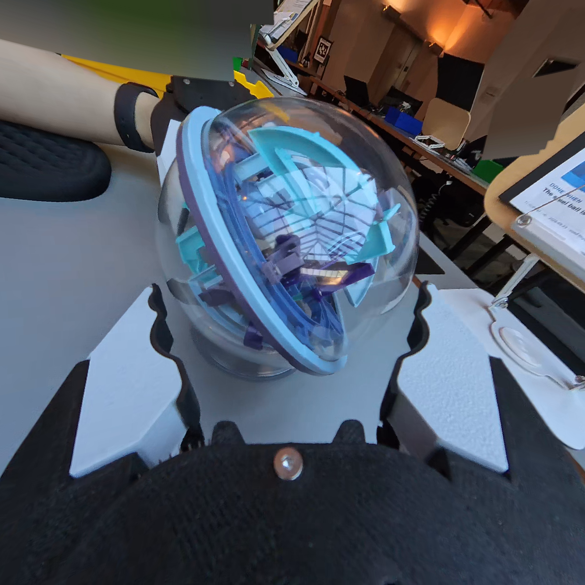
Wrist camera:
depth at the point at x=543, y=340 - 903 millimetres
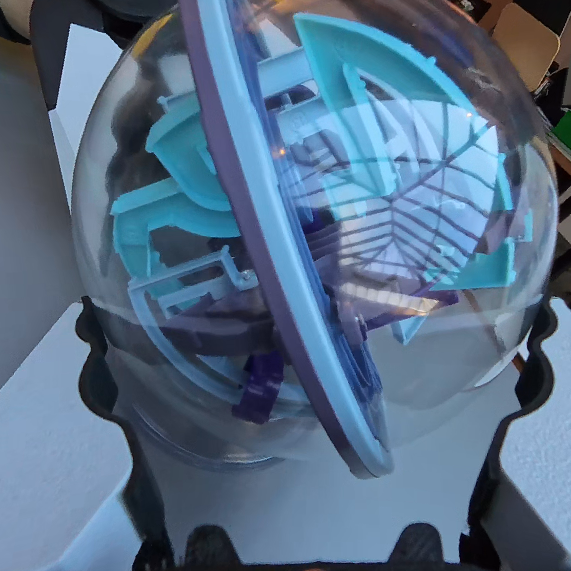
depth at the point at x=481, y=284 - 97 millimetres
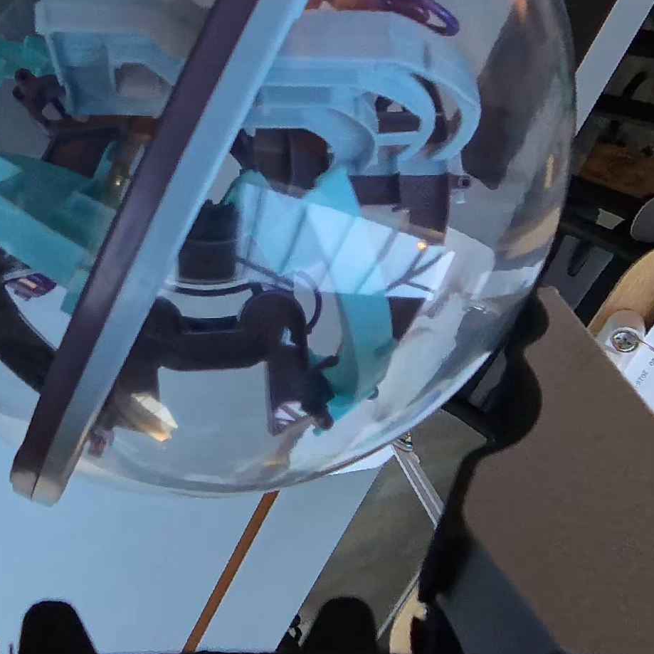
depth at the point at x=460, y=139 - 86 millimetres
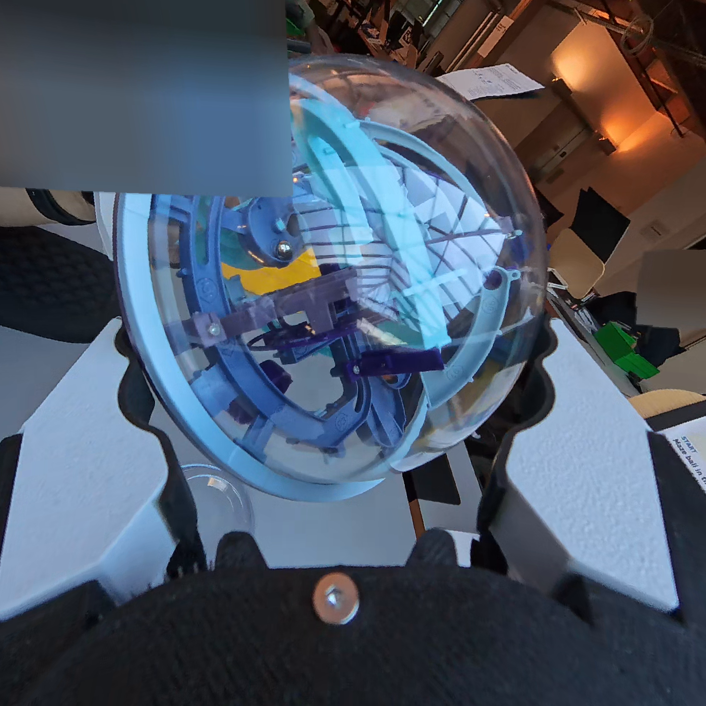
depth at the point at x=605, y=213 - 1757 millimetres
